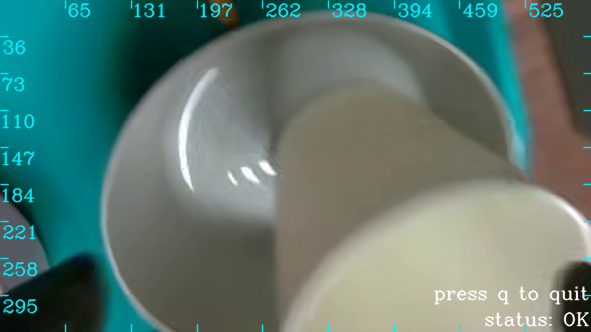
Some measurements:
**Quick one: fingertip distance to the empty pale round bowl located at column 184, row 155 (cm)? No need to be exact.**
10 cm

